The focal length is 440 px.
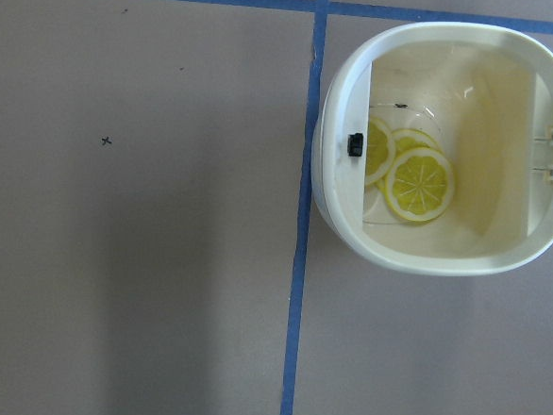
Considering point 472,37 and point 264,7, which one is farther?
point 264,7

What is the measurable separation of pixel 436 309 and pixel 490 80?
189mm

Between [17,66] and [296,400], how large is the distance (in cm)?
35.8

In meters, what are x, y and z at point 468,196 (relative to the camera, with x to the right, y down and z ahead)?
(0.151, -0.009, 0.341)

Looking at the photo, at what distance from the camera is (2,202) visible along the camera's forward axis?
0.358 meters

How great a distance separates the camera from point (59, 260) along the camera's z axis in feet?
1.182

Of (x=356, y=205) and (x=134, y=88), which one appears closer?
(x=356, y=205)

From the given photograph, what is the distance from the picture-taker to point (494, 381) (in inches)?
14.45

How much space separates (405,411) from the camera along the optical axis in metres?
0.368

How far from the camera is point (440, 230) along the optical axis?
0.352m

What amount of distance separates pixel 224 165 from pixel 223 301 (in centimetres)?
11.2

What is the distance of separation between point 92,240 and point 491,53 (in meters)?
0.317

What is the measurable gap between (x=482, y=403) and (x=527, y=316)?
0.082 meters

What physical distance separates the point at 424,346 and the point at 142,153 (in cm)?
28.4

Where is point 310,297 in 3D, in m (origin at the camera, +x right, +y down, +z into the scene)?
(0.028, 0.075, 0.364)

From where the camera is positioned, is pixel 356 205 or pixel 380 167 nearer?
pixel 356 205

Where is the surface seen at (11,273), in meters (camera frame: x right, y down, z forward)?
(-0.217, 0.054, 0.360)

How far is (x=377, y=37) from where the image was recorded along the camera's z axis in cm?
22.3

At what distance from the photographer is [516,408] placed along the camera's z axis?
1.208 feet

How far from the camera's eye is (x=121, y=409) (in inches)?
14.39

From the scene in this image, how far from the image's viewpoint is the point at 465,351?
1.201 feet
